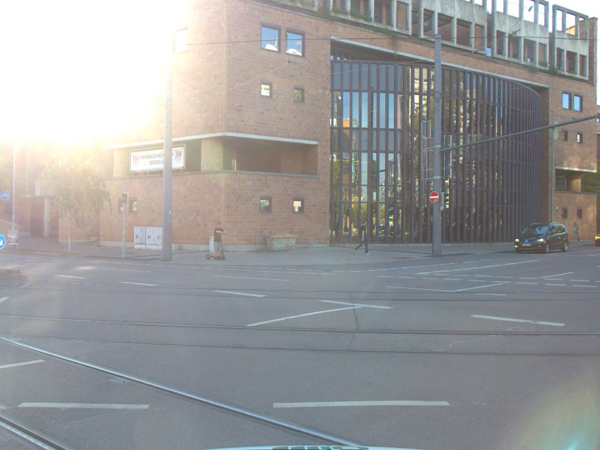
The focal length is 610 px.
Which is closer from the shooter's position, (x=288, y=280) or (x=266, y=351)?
(x=266, y=351)

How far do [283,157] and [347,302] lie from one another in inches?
1145

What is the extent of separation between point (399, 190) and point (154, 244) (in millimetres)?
18225

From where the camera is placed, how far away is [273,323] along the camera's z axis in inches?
367

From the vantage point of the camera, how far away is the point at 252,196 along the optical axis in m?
35.9

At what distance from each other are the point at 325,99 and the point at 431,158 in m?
8.38

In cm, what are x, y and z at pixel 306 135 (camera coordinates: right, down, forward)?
(44, -538, 3811)

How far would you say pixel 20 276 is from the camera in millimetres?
16937

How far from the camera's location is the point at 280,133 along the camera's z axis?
36960 millimetres

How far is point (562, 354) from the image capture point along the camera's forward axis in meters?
7.18

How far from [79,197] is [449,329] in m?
29.1

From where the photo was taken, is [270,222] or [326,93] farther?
[326,93]

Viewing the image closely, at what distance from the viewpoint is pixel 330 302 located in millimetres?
11694

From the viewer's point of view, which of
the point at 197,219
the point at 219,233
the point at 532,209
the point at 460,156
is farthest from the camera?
the point at 532,209

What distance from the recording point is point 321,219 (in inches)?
1530

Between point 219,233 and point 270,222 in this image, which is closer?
point 219,233

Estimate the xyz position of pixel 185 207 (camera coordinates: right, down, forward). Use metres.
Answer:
(-6.94, -1.03, 36.71)

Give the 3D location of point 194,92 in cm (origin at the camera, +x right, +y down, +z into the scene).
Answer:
(-631, -758, 3620)

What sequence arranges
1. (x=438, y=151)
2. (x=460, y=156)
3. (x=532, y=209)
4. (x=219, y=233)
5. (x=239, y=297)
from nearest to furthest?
(x=239, y=297), (x=219, y=233), (x=438, y=151), (x=460, y=156), (x=532, y=209)

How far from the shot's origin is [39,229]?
55680 millimetres

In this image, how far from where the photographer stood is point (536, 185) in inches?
1962

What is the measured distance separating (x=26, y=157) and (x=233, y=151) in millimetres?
24267

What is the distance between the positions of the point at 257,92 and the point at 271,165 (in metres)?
6.25
